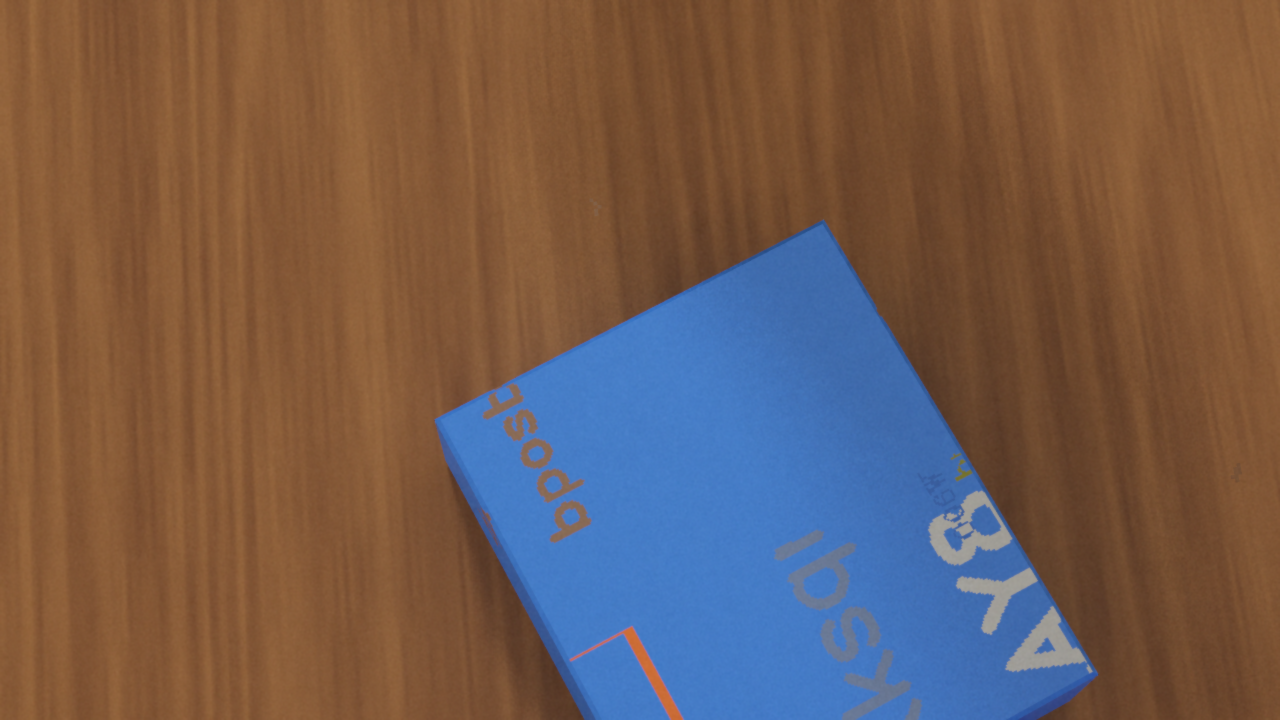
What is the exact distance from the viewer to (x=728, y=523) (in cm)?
38.6

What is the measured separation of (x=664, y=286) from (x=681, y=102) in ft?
0.12

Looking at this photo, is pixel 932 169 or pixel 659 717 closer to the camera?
pixel 659 717

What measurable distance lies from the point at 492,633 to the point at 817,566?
2.39 inches

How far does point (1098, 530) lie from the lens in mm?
414

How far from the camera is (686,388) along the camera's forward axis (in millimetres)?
393

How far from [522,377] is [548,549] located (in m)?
0.03

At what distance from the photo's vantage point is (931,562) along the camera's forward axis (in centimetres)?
38.4

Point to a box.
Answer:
(758, 516)

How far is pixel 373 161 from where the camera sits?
0.43 m

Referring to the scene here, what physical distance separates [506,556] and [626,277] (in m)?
0.06

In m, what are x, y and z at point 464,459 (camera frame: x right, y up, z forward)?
(-0.029, -0.016, 0.389)

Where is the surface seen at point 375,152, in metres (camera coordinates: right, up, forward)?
(-0.048, 0.038, 0.435)

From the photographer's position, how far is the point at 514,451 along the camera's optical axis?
15.32 inches

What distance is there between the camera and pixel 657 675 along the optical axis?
0.38 m

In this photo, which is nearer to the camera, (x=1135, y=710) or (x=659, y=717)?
(x=659, y=717)

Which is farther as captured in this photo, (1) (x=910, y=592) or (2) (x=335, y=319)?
(2) (x=335, y=319)

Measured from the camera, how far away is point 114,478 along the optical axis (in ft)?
1.36
